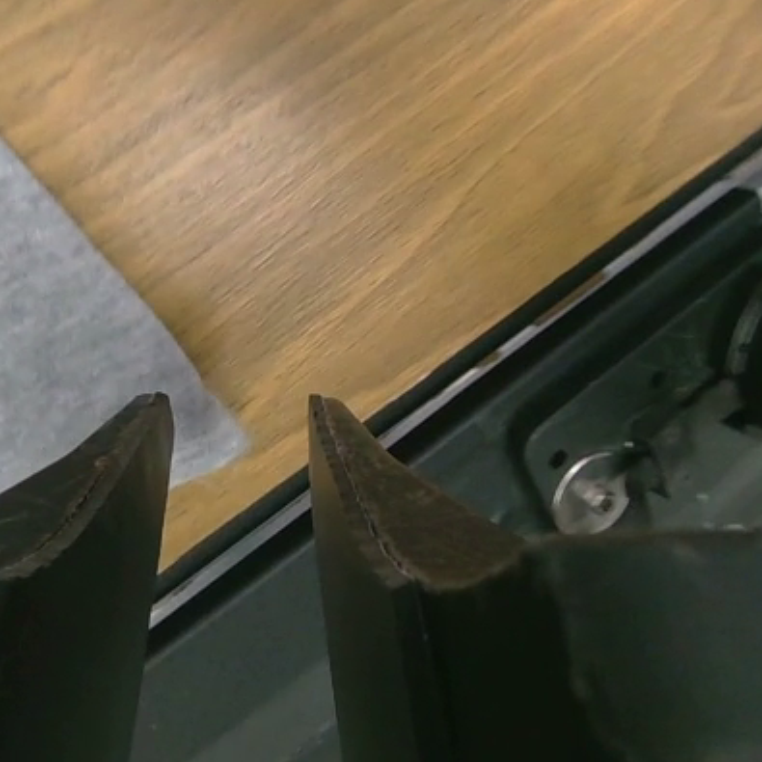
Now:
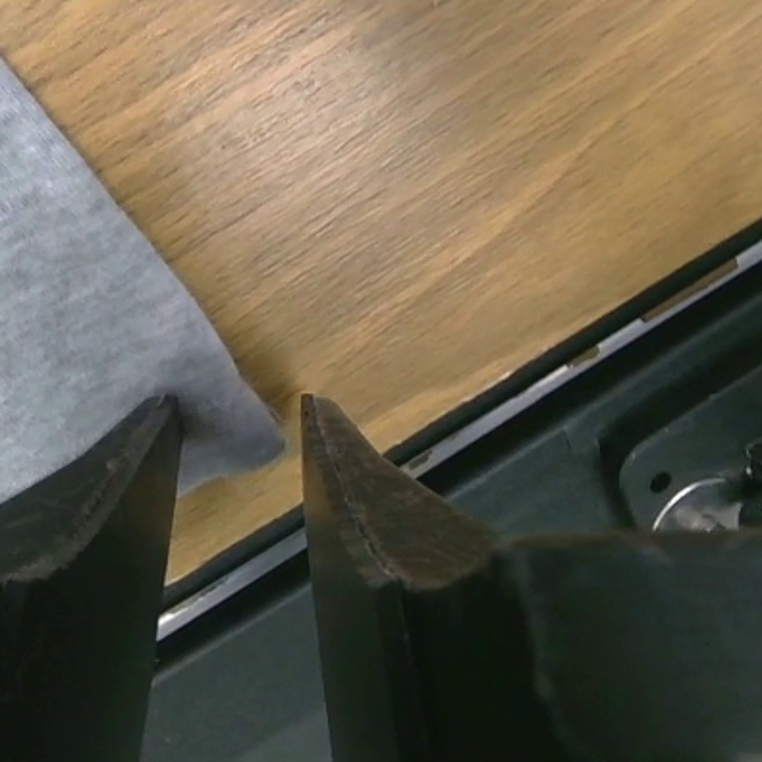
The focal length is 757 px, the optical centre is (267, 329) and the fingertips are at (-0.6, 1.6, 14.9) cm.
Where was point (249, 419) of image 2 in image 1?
[214, 425]
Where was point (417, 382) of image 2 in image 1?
[351, 386]
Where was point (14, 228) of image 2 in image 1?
[9, 271]
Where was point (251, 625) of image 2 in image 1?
[222, 615]
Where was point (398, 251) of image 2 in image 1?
[328, 277]
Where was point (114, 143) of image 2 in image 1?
[92, 199]
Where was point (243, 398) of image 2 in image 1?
[208, 407]
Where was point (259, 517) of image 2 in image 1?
[222, 515]
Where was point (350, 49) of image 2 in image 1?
[279, 116]
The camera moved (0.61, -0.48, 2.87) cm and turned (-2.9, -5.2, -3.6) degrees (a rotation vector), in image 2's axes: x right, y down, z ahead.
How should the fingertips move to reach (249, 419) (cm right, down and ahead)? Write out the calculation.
In image 1: (214, 425)
Lens distortion: small
Corrected for the turn = (214, 425) rotated by (2.9, 5.2, 3.6) degrees = (278, 385)
Shift in y = 385 - 419 = -34 px
Pixels from centre = 385 - 329 = 56 px
Depth = (focal length × move down - pixels from centre × move ahead) / shift = (757 × (-0.48) - 56 × 2.87) / (-34) = (-363.36 - 160.72) / (-34) = -524.08 / (-34) = 15.4 cm
Right of the camera = (x - centre x) × depth / focal length = (249 - 267) × 15.4 / 757 = -0.4 cm
Down from the camera = (y - centre y) × depth / focal length = (419 - 329) × 15.4 / 757 = 1.8 cm
From the fingertips = (right, down, depth) - fingertips = (-0.4, 1.8, 15.4) - (-0.6, 1.6, 14.9) = (0.2, 0.2, 0.5) cm
Between the fingers? yes
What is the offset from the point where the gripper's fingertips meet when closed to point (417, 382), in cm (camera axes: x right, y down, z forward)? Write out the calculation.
In image 1: (351, 386)
Lens distortion: small
Corrected for the turn = (351, 386) rotated by (2.9, 5.2, 3.6) degrees = (418, 356)
Shift in y = 356 - 382 = -26 px
Pixels from centre = 356 - 329 = 27 px
Depth = (focal length × move down - pixels from centre × move ahead) / shift = (757 × (-0.48) - 27 × 2.87) / (-26) = (-363.36 - 77.49) / (-26) = -440.85 / (-26) = 17.0 cm
Right of the camera = (x - centre x) × depth / focal length = (417 - 267) × 17.0 / 757 = 3.4 cm
Down from the camera = (y - centre y) × depth / focal length = (382 - 329) × 17.0 / 757 = 1.2 cm
From the fingertips = (right, down, depth) - fingertips = (3.4, 1.2, 17.0) - (-0.6, 1.6, 14.9) = (4.0, -0.4, 2.1) cm
Between the fingers? no
